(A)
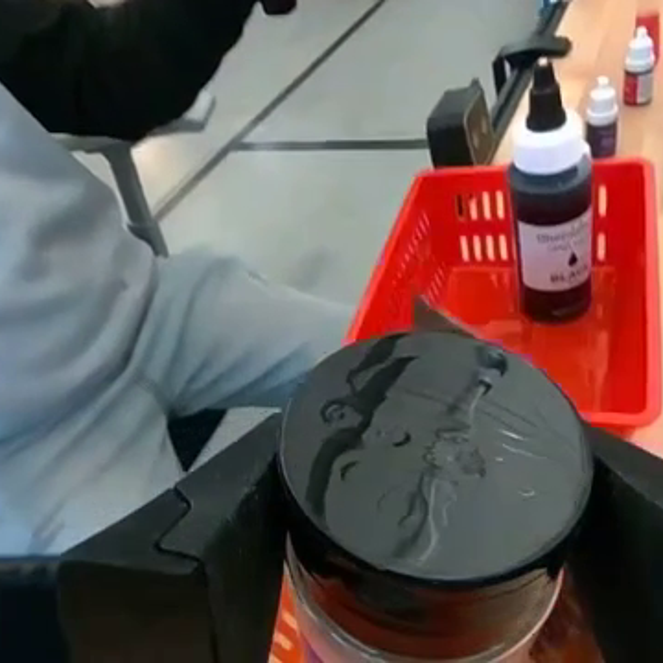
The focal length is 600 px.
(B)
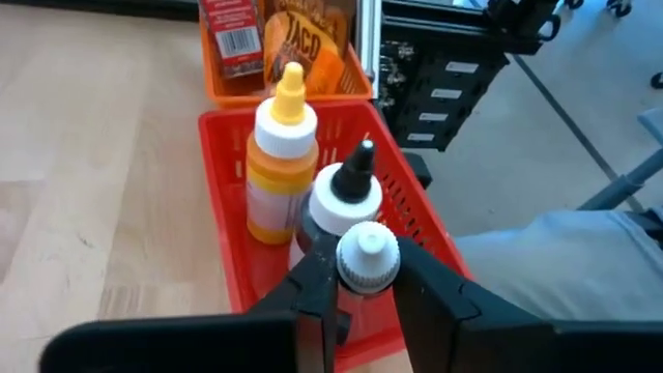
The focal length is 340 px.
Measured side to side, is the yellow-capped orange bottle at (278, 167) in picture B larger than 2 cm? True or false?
true

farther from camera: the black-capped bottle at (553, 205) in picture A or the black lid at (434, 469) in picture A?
black-capped bottle

